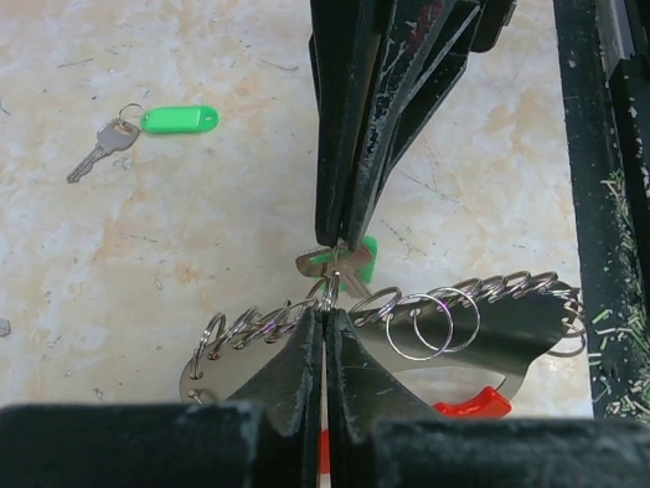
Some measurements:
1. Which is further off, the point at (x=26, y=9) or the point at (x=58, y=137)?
point at (x=26, y=9)
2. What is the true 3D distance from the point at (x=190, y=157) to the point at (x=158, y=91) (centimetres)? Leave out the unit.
6.3
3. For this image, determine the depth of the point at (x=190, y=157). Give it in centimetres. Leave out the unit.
29.6
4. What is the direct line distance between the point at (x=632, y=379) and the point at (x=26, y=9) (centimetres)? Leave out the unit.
47.1
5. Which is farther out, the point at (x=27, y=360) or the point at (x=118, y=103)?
point at (x=118, y=103)
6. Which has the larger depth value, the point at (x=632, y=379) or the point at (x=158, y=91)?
point at (x=158, y=91)
